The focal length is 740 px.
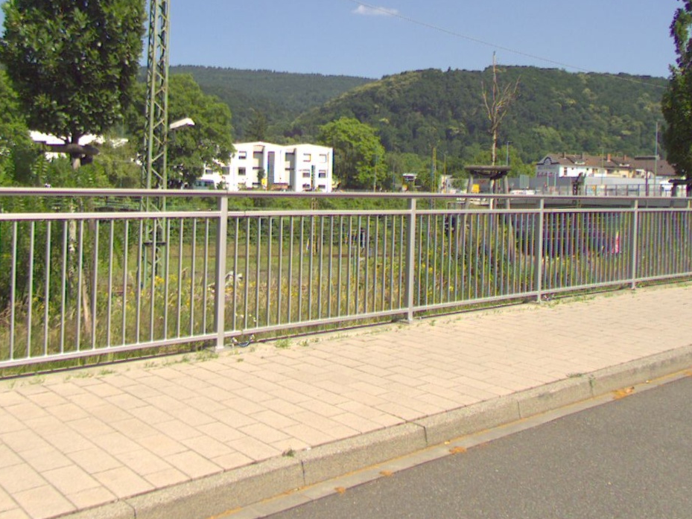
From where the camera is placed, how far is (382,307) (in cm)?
868

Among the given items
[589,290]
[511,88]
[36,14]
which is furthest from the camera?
[511,88]

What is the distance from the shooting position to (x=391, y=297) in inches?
322

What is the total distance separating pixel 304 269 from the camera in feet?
22.5

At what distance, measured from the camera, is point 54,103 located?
7.02 meters

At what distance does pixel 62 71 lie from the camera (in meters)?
6.87

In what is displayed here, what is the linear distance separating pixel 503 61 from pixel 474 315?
5078 millimetres

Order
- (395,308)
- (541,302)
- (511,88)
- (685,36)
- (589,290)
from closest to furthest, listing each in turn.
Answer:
(395,308)
(541,302)
(589,290)
(511,88)
(685,36)

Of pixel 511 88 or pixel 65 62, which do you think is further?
pixel 511 88

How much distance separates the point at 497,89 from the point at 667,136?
696 centimetres

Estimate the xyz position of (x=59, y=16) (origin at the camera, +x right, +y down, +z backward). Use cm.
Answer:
(-277, -226, -671)

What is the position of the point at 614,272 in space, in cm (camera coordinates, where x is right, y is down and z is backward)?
(365, 14, -1099)

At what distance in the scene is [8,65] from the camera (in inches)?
266

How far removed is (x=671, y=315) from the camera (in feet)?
29.4

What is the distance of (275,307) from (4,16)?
393 centimetres

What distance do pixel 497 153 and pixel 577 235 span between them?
244cm

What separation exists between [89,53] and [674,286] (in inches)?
352

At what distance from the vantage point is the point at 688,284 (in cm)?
1200

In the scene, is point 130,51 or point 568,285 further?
point 568,285

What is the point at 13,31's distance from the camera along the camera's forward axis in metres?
6.72

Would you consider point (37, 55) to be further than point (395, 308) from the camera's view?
No

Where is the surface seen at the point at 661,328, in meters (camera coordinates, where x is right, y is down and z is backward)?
(3.16, 0.65, -8.20)

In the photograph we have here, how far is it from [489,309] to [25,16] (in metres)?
5.90
